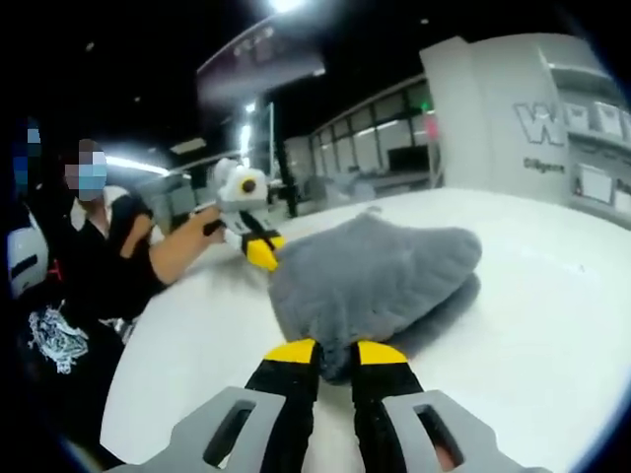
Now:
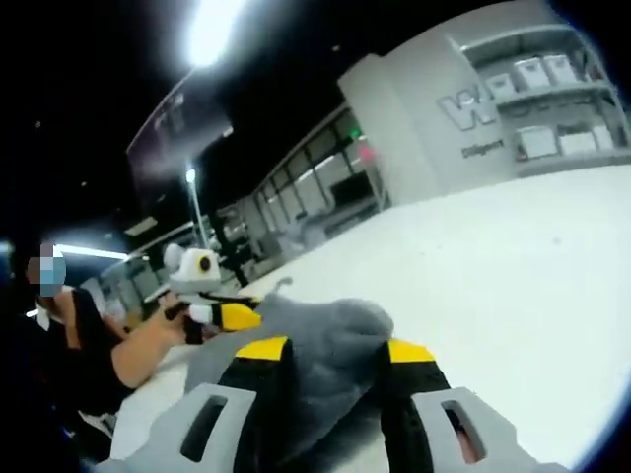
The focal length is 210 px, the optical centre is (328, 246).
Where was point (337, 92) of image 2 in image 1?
[418, 62]
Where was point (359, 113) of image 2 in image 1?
[434, 89]
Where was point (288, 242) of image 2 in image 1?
[335, 190]
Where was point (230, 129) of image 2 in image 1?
[322, 70]
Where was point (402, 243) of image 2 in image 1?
[455, 219]
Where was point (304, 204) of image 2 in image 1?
[358, 159]
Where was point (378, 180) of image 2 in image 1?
[436, 158]
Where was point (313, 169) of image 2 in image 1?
[375, 128]
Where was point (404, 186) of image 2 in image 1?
[461, 172]
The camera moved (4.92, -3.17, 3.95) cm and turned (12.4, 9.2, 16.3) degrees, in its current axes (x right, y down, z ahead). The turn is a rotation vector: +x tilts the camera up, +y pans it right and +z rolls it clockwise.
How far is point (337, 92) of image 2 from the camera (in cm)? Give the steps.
In image 1: (418, 62)
Lens distortion: too large to triangulate
Depth by eye: about 288.9 cm
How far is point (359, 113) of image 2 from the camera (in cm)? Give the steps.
In image 1: (434, 89)
Lens distortion: too large to triangulate
Depth by eye: about 248.6 cm
